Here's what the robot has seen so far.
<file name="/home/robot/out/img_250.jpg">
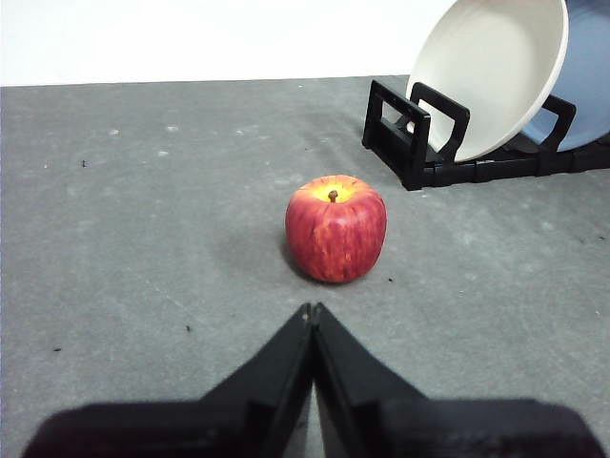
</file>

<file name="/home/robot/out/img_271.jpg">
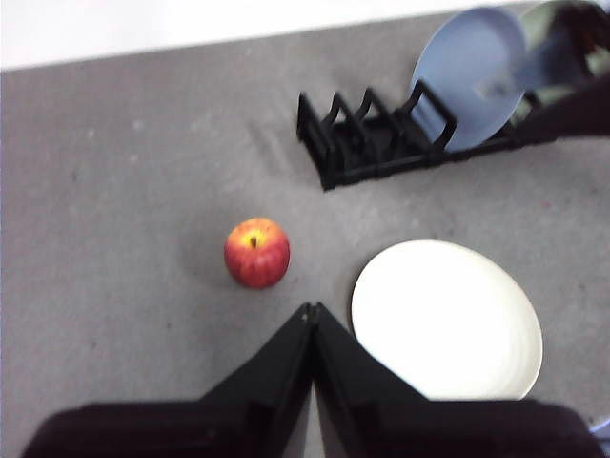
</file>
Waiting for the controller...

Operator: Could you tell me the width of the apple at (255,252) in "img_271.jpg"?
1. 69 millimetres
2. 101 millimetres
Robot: 1
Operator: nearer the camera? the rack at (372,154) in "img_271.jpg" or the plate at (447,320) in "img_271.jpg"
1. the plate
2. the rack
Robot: 1
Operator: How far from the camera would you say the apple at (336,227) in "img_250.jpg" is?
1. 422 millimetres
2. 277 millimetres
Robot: 2
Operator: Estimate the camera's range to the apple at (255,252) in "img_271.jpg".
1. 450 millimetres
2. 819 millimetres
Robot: 1
